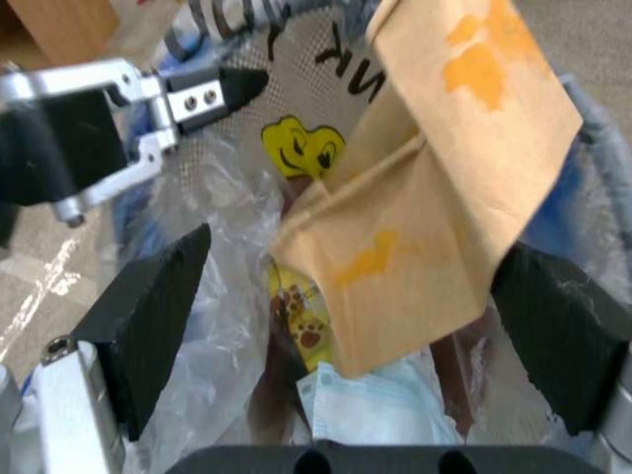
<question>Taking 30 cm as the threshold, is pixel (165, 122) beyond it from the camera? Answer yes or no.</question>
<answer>No.</answer>
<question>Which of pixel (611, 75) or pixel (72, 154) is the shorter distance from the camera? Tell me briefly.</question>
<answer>Looks like pixel (72, 154).</answer>
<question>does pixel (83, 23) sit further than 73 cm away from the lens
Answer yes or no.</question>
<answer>Yes.</answer>
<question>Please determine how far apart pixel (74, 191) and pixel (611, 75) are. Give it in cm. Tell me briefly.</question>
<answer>About 95.6 cm, straight-line.</answer>
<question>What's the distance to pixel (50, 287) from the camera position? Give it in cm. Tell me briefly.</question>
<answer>Close to 66.8 cm.</answer>
